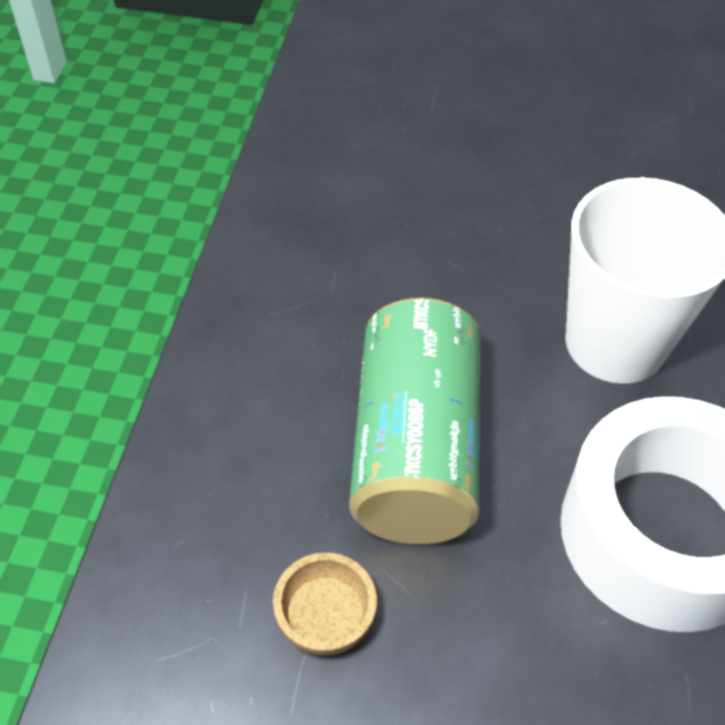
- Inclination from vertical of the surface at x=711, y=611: 0 deg
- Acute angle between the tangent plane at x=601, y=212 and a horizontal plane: 82 deg
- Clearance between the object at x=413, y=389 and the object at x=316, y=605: 0.8 inches
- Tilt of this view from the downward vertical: 36 deg
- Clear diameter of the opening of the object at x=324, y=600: 1.7 inches
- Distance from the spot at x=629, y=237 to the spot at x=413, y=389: 7.0 inches
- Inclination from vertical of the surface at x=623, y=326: 8 deg
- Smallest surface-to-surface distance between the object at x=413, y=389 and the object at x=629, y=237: 2.2 inches
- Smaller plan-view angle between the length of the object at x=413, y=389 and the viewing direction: 3 deg
